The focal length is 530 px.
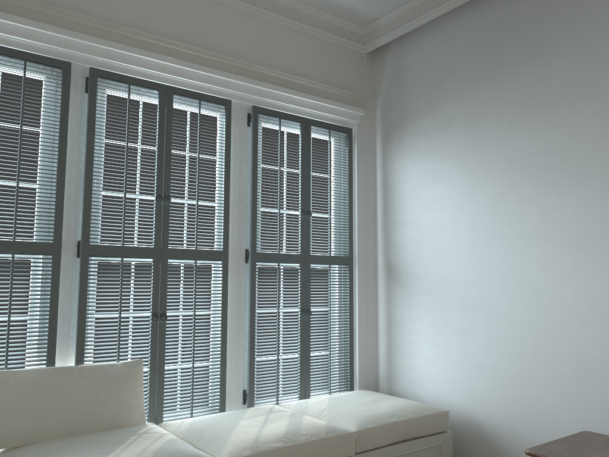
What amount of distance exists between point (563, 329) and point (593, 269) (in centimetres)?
36

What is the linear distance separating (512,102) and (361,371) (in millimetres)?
2090

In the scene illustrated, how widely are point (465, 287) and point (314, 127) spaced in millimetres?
1538

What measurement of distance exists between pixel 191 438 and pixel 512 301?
1.92m

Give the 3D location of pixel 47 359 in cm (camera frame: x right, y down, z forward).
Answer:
(-127, 65, 261)

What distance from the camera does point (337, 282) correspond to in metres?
3.84

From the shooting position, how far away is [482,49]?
335cm

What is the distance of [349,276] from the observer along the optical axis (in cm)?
381

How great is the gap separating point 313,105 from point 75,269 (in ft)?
6.39

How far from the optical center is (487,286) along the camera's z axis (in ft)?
10.5

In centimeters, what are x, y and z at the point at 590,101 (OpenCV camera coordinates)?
(150, -67, 278)

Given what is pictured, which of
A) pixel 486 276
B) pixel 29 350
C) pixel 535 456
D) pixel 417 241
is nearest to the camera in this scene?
pixel 535 456

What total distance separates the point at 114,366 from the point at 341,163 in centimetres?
213

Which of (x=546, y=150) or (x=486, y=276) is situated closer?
(x=546, y=150)

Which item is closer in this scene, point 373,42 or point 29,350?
point 29,350

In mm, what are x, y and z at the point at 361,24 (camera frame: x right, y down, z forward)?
(432, -1550, 4013)

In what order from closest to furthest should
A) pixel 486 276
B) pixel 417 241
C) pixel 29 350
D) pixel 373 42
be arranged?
pixel 29 350, pixel 486 276, pixel 417 241, pixel 373 42

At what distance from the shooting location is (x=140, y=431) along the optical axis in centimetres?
258

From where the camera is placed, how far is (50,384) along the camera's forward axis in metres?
2.51

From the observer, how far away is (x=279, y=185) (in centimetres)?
352

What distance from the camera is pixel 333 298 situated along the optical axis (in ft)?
12.2

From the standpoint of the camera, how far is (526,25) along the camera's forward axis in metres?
3.11

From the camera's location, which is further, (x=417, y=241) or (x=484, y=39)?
(x=417, y=241)
